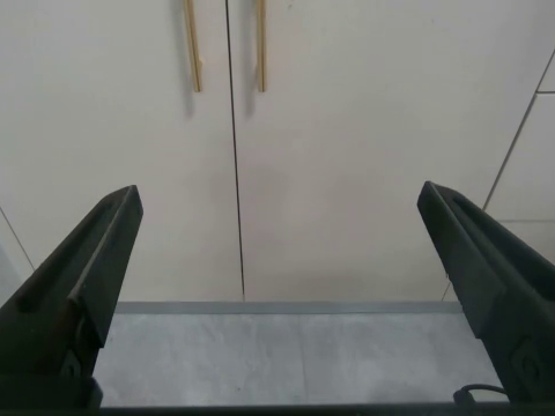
camera to the spot at pixel (217, 30) distance pls
Answer: About 44.9 centimetres
Work out how far the spot at pixel (162, 368) is from the camera's viewpoint.
Answer: About 74.8 centimetres
Which has the larger depth value, the spot at pixel (280, 217) or the spot at pixel (257, 101)?
Answer: The spot at pixel (280, 217)
Report the point-to-point distance between the spot at pixel (280, 217) and the spot at pixel (457, 362).
Answer: About 49.6 centimetres
Tell me how far into the scene the spot at pixel (390, 182) sits, measured from the camera.
Answer: About 59.5 centimetres
